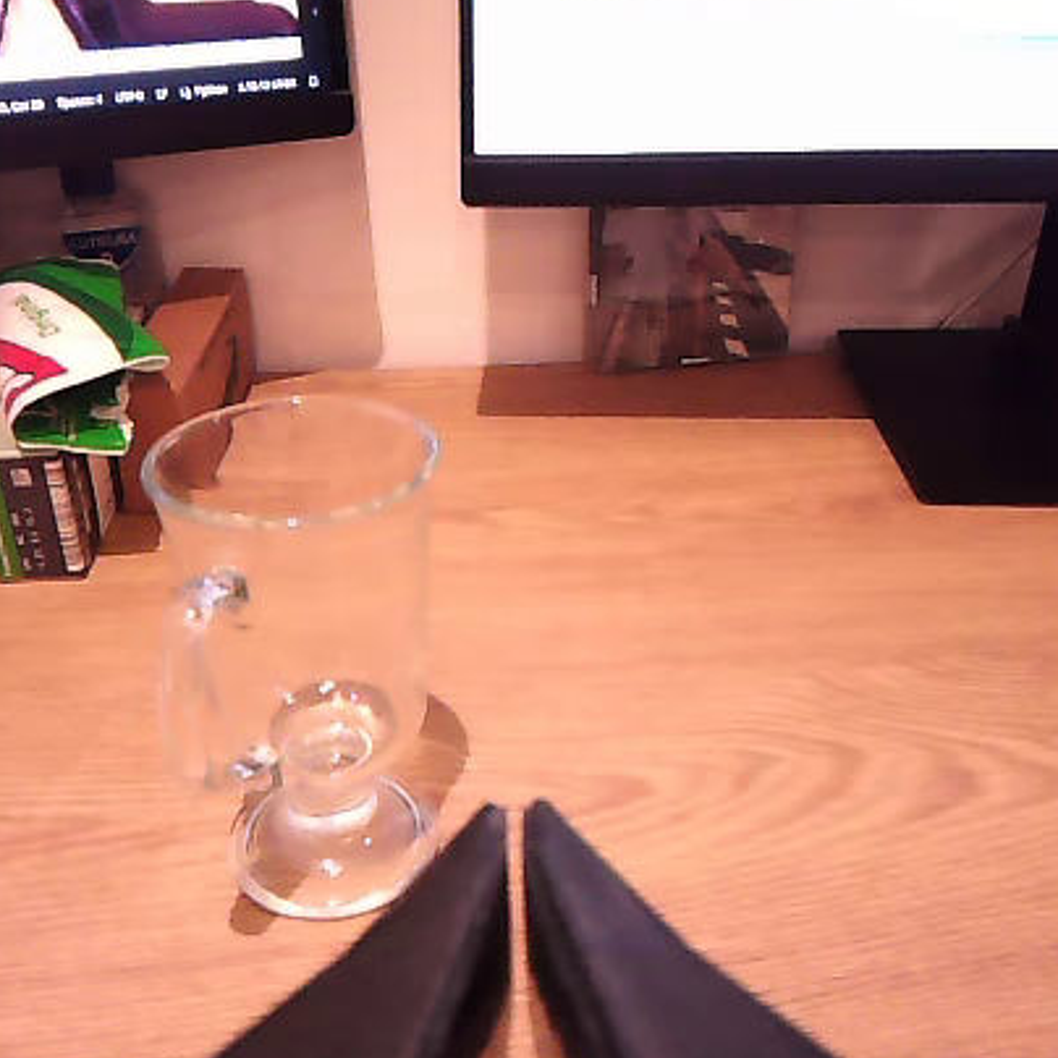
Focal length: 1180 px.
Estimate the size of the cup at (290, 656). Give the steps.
Actual span ≈ 12.3 cm
Edge pixels: (290, 399), (290, 912)
Apparent span = 912 − 399 = 513 px
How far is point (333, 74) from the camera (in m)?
0.491
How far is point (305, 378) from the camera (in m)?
0.581
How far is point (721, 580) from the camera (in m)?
0.416
